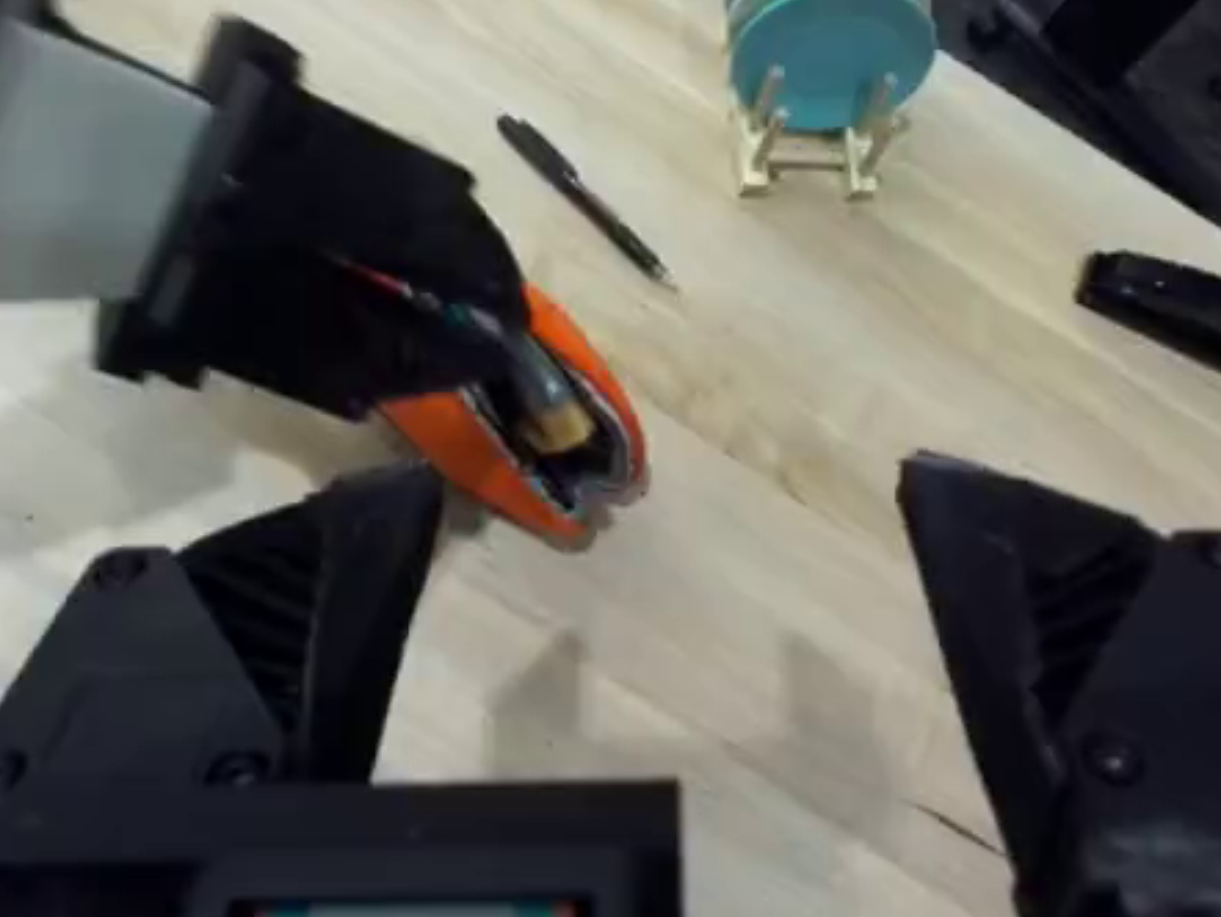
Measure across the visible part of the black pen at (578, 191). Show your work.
Real span: about 14.4 cm
Opposite edges: (501, 114), (675, 288)
Span in pixels = sqrt((675 - 501)^2 + (288 - 114)^2) = 246 px
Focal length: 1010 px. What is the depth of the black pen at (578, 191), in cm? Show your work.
Depth = focal length * real span / span in pixels = 1010 * 14.4 / 246 = 59.1 cm
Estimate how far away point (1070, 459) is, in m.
0.596
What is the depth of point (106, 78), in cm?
21.4
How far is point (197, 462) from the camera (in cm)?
52.3
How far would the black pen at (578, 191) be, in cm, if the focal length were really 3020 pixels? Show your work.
Depth = focal length * real span / span in pixels = 3020 * 14.4 / 246 = 176.8 cm
